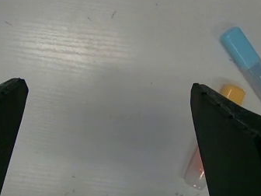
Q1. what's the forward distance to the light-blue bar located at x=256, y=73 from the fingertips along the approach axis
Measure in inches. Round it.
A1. 4 in

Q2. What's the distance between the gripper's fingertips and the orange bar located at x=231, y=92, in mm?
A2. 221 mm

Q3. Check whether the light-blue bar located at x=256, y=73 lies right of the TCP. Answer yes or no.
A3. yes

